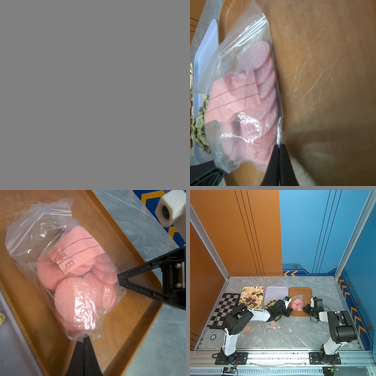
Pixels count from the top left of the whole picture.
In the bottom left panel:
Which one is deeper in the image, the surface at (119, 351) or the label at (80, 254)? The surface at (119, 351) is the farther one.
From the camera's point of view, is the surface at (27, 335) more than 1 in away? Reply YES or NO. YES
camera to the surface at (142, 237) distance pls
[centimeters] Close to 28.4 cm.
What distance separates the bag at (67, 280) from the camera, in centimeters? Close to 8.6 cm.
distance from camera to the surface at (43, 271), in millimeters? Roughly 92 mm from the viewpoint.
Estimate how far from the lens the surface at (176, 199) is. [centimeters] The surface at (176, 199) sits about 13.3 cm away.
